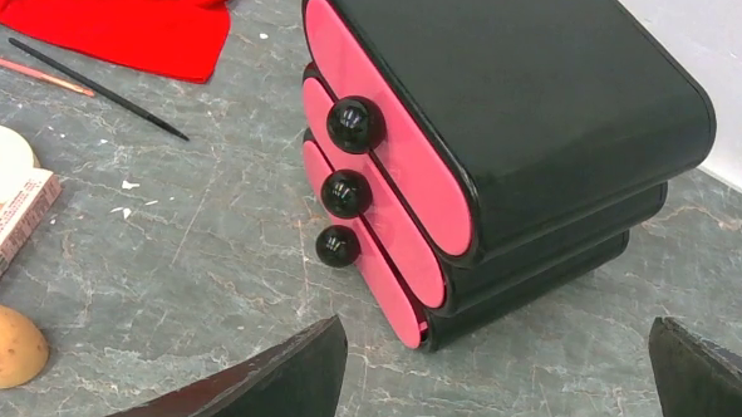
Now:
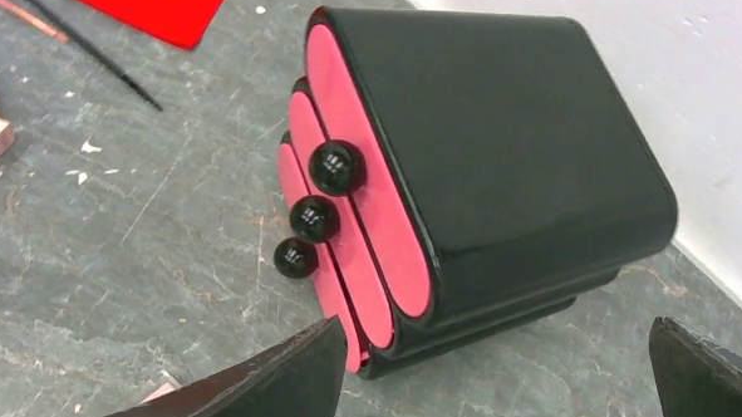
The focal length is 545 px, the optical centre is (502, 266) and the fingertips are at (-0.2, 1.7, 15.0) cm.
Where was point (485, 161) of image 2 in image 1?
[500, 86]
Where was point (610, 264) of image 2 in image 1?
[655, 178]
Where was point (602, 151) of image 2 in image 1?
[619, 62]
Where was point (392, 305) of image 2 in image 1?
[438, 254]
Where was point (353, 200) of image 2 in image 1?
[379, 163]
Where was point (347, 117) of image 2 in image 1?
[355, 74]
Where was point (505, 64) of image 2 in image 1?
out of view
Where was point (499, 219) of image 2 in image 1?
[526, 137]
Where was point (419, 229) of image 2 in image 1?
[447, 155]
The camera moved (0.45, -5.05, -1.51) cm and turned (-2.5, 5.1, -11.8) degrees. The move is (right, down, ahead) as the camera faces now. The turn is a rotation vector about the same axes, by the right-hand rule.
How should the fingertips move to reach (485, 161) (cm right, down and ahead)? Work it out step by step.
Same point in image 1: (500, 86)
Lens distortion: small
With the camera's turn undone = (500, 86) rotated by (2.5, -5.1, 11.8) degrees = (491, 58)
Disparity in y = 58 − 161 = -103 px
Pixels from centre = 58 − 266 = -208 px
Depth = (focal length × move down − pixels from centre × move ahead) ÷ disparity = (545 × (-5.05) − (-208) × (-1.51)) ÷ (-103) = (-2752.25 − 314.08) ÷ (-103) = -3066.33 ÷ (-103) = 29.8 cm
Right of the camera = (x − centre x) × depth ÷ focal length = (485 − 502) × 29.8 ÷ 545 = -0.9 cm
Down from the camera = (y − centre y) × depth ÷ focal length = (161 − 266) × 29.8 ÷ 545 = -5.7 cm
From the fingertips = (right, down, depth) − fingertips = (-0.9, -5.7, 29.8) − (-0.2, 1.7, 15.0) = (-0.7, -7.4, 14.8) cm
If I closed now, would that point be between the fingertips? no
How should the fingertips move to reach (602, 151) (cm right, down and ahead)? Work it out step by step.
Same point in image 1: (619, 62)
Lens distortion: small
With the camera's turn undone = (619, 62) rotated by (2.5, -5.1, 11.8) degrees = (612, 62)
Disparity in y = 62 − 151 = -89 px
Pixels from centre = 62 − 266 = -204 px
Depth = (focal length × move down − pixels from centre × move ahead) ÷ disparity = (545 × (-5.05) − (-204) × (-1.51)) ÷ (-89) = (-2752.25 − 308.04) ÷ (-89) = -3060.29 ÷ (-89) = 34.4 cm
Right of the camera = (x − centre x) × depth ÷ focal length = (602 − 502) × 34.4 ÷ 545 = 6.3 cm
Down from the camera = (y − centre y) × depth ÷ focal length = (151 − 266) × 34.4 ÷ 545 = -7.3 cm
From the fingertips = (right, down, depth) − fingertips = (6.3, -7.3, 34.4) − (-0.2, 1.7, 15.0) = (6.5, -9.0, 19.4) cm
If I closed now, would that point be between the fingertips? no
